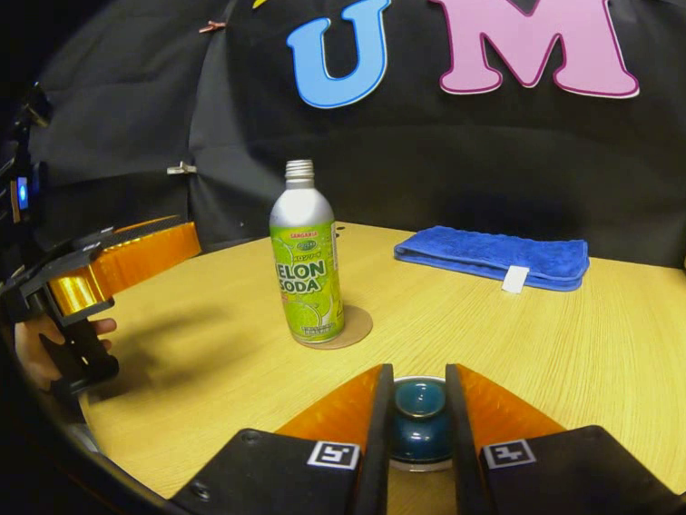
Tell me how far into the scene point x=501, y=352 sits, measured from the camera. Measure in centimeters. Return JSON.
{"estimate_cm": 25.2}
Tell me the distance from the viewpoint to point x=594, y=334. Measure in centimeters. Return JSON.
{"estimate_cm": 22.9}
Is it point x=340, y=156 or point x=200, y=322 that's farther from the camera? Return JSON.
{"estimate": "point x=340, y=156"}
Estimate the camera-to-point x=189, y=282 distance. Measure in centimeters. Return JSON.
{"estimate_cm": 54.4}
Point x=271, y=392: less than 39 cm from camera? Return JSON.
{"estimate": true}
